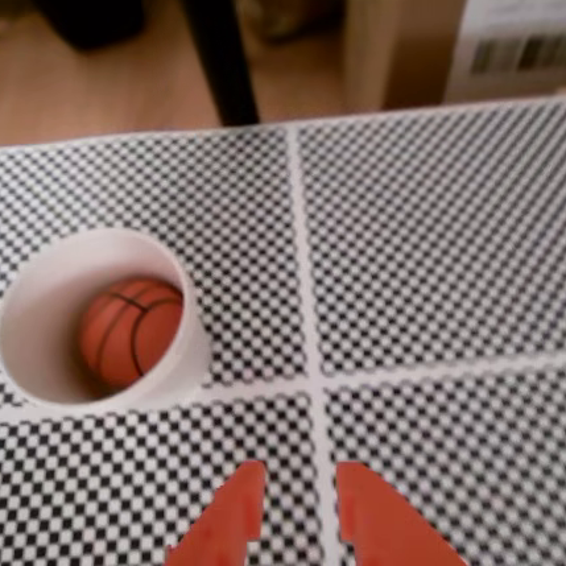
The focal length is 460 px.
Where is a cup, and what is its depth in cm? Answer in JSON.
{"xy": [57, 314], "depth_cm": 25.0}
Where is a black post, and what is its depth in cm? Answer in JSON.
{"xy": [215, 25], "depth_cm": 30.6}
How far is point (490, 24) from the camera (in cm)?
48.5
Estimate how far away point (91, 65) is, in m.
1.030
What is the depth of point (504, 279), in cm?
32.4
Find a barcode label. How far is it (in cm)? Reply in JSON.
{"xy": [532, 12], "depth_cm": 47.5}
